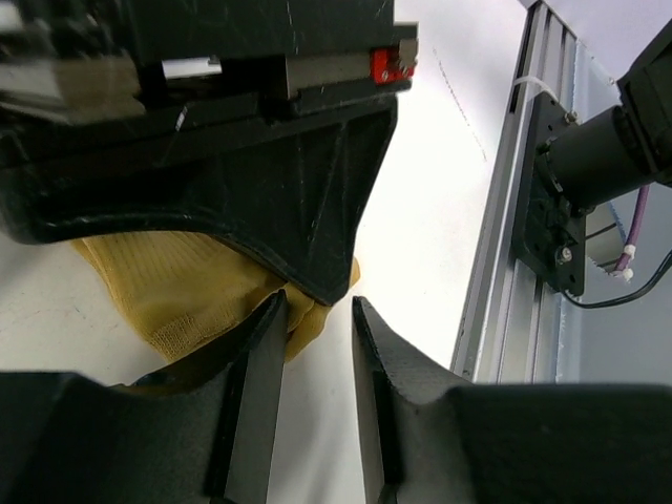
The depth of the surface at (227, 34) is 61 millimeters.
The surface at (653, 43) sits 247 millimeters from the camera.
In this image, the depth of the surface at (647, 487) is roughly 29 millimeters.
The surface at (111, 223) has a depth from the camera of 65 millimeters.
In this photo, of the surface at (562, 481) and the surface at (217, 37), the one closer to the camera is the surface at (562, 481).
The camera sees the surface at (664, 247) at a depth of 434 millimeters.
